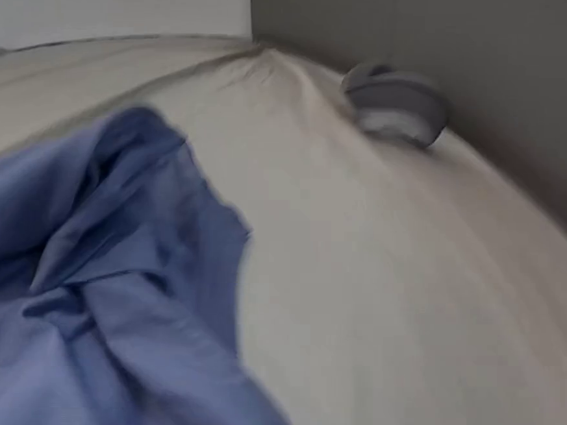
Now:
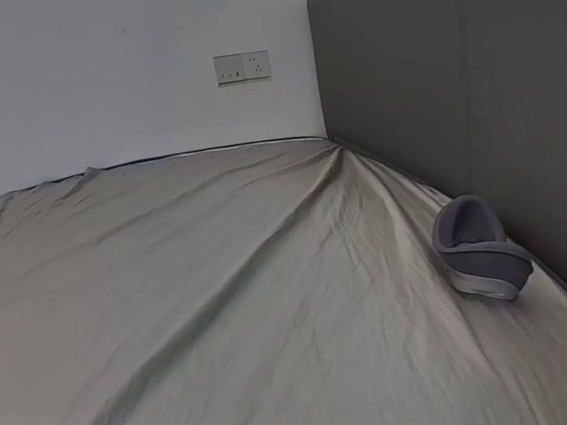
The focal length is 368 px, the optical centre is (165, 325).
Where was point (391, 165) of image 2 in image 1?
[312, 58]
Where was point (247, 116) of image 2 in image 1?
[171, 10]
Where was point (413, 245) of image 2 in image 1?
[321, 99]
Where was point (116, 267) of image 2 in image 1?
[0, 103]
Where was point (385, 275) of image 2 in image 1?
[285, 110]
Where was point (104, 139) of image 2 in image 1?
[19, 21]
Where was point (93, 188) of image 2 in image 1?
out of view
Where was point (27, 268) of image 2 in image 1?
out of view
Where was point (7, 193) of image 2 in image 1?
out of view
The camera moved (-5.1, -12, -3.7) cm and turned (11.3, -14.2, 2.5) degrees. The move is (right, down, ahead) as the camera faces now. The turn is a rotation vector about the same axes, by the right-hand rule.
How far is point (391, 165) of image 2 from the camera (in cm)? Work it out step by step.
Same point in image 1: (312, 58)
Lens distortion: too large to triangulate
Depth ≈ 67.4 cm
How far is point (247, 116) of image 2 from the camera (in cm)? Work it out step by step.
Same point in image 1: (171, 10)
Lens distortion: too large to triangulate
Depth ≈ 105.4 cm
